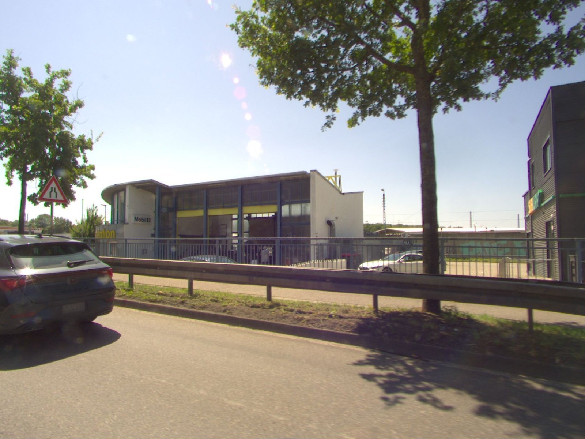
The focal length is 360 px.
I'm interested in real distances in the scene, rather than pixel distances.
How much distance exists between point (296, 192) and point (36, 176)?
14.7m

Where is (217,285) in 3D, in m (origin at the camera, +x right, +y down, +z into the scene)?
(-2.09, 1.75, 9.88)

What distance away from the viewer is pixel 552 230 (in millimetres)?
15329

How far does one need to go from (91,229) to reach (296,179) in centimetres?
2949

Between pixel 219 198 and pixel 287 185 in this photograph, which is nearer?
pixel 287 185

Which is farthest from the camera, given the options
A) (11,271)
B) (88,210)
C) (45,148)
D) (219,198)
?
(88,210)

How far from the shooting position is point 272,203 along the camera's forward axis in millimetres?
23930

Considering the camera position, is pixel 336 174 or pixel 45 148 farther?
pixel 336 174

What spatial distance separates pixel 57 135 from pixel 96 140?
1901 mm

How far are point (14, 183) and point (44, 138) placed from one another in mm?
3912

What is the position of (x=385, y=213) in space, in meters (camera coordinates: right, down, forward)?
(13.94, -0.81, 54.46)

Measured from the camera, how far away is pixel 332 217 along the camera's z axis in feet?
81.9

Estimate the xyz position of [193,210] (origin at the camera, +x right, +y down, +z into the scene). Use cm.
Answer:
(-750, -61, 2709)

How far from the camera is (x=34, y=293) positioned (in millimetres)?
4299

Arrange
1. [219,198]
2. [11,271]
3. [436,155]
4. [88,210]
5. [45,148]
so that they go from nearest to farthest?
[11,271]
[436,155]
[45,148]
[219,198]
[88,210]

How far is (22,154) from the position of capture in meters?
10.3

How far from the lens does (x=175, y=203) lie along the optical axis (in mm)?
27736

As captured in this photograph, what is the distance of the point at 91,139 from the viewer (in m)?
13.0

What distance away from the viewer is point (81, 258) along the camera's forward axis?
504cm

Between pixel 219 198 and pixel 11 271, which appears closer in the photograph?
pixel 11 271

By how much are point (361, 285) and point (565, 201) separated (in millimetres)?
11851

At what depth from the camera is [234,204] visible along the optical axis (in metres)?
25.4

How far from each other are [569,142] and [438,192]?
1125 cm
